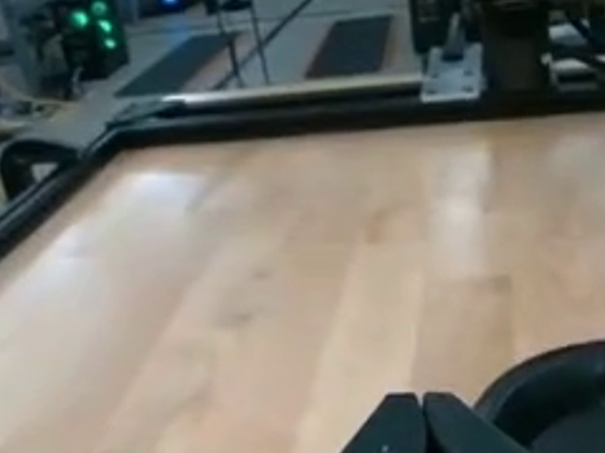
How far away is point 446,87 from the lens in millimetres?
730

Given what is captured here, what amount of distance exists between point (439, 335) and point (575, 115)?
0.36 metres

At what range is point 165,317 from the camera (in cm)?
47.1

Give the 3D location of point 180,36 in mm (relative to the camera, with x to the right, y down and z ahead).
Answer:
(-844, -1320, 5966)

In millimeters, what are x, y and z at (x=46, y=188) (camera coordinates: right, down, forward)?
(-201, -29, 667)

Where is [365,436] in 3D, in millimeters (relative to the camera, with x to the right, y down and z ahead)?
(7, 24, 90)

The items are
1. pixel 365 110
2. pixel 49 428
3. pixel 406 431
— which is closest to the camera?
pixel 406 431

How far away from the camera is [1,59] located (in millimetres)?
4796

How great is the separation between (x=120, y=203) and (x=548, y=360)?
1.355 ft

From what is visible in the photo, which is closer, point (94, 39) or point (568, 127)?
point (568, 127)

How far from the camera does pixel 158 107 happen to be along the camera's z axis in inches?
31.96

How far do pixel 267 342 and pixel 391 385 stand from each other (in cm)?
8.0

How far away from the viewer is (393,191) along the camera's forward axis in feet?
1.95

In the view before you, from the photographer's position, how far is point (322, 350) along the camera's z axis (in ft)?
1.35

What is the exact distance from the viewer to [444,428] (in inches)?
3.57

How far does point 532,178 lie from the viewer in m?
0.57

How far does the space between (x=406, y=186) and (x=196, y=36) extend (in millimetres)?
5503

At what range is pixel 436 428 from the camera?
0.09 metres

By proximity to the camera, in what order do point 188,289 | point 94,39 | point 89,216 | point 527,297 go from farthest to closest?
point 94,39, point 89,216, point 188,289, point 527,297

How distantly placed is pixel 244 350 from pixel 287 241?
5.16 inches

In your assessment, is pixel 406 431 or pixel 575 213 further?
pixel 575 213

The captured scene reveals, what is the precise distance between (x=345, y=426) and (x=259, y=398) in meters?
0.05

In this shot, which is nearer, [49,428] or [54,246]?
[49,428]
